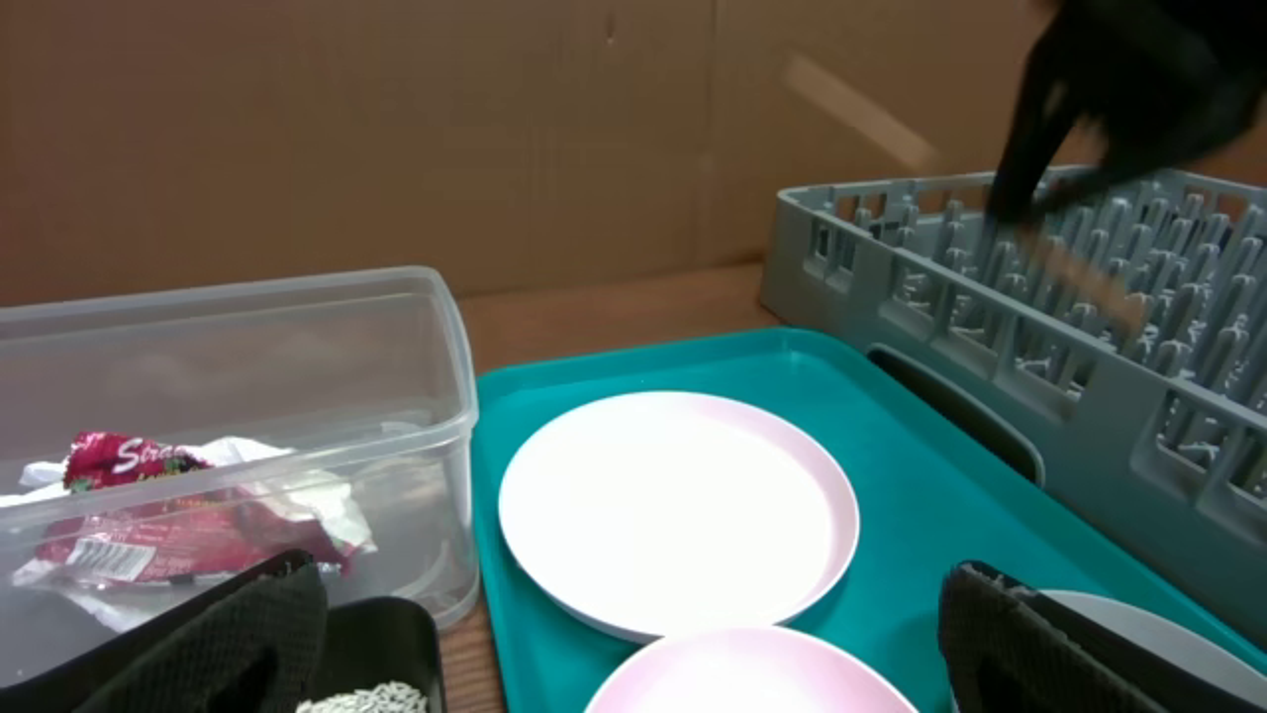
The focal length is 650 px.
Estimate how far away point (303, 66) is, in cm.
48.2
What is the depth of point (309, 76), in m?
0.485
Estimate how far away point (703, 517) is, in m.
0.349
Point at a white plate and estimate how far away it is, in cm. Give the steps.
Pixel: (680, 504)
Edge pixels: (506, 535), (849, 488)
Apparent size = √((849 − 506)² + (535 − 488)²) = 346 px
Real size ≈ 18.4 cm
Depth = focal length × real size / apparent size = 650 × 18.4 / 346 = 34.6 cm
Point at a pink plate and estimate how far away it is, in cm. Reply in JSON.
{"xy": [759, 670], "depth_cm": 23.3}
